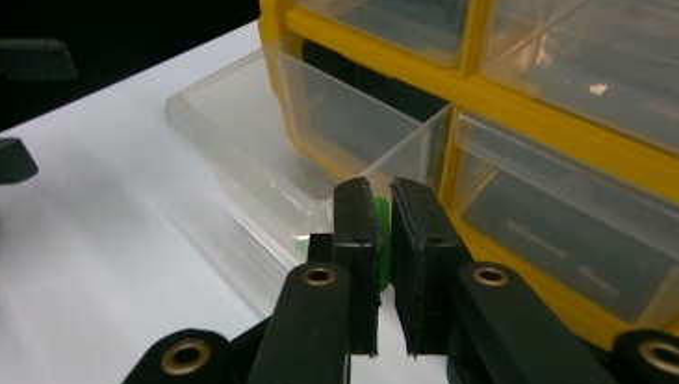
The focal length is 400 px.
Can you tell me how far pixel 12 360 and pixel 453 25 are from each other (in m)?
0.295

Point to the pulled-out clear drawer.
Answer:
(303,140)

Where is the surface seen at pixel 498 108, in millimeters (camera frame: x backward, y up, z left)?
(-168, 35, -67)

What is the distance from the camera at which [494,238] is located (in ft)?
0.752

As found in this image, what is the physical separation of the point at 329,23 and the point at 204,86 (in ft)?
0.253

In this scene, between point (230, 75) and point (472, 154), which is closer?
point (472, 154)

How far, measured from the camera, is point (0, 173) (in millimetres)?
191

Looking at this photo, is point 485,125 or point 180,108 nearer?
point 485,125

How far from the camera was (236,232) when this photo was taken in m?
0.280

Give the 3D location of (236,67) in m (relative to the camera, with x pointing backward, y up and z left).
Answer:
(-0.231, 0.071, 0.059)

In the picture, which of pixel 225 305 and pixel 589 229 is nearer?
pixel 589 229

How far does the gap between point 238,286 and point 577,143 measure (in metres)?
0.199

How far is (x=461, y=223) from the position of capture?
240 millimetres

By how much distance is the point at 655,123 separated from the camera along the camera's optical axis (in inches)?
5.22

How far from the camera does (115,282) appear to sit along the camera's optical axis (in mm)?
260

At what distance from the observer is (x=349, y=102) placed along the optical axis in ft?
0.722

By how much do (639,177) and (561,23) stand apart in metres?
0.060

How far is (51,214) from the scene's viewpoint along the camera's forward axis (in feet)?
1.000
